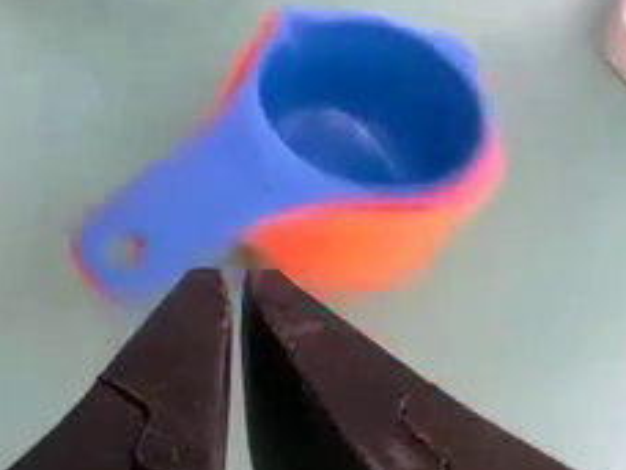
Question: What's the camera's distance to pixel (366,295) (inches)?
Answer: Roughly 11.9in from the viewpoint.

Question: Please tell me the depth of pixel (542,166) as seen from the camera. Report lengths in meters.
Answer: 0.358m or so.

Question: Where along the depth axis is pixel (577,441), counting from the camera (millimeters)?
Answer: The depth is 296mm.

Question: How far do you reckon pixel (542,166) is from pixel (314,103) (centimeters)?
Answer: I'd say 10.3cm.

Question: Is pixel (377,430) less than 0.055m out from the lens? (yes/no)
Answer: no

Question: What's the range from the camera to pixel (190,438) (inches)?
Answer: Close to 2.6in.

